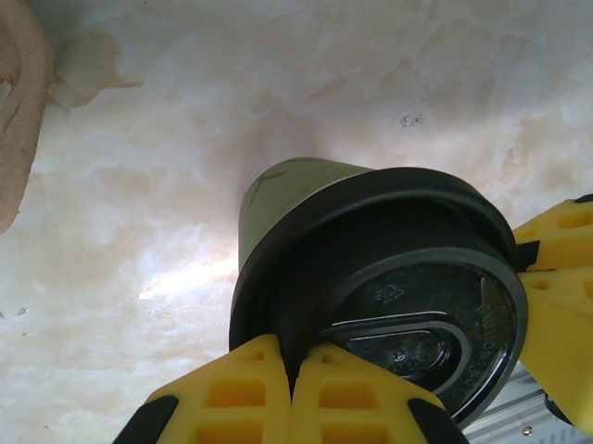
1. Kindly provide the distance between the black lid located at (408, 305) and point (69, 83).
About 16.7 cm.
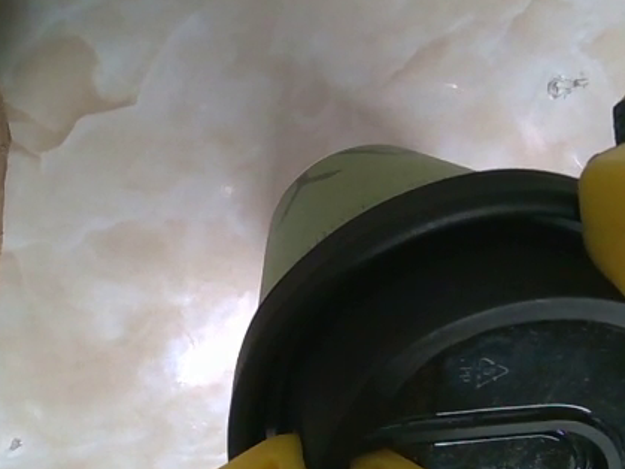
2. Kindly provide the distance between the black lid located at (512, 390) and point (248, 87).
About 12.8 cm.
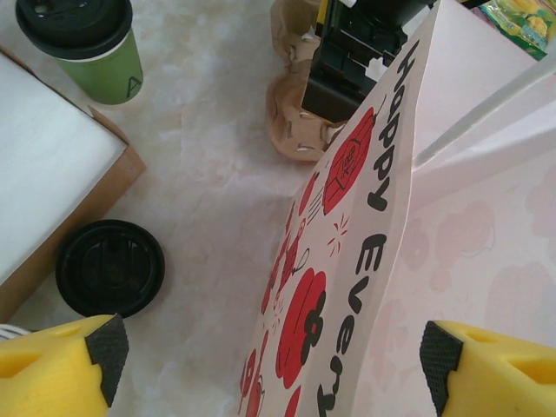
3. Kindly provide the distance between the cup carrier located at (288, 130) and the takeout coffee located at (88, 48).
About 20.9 cm.
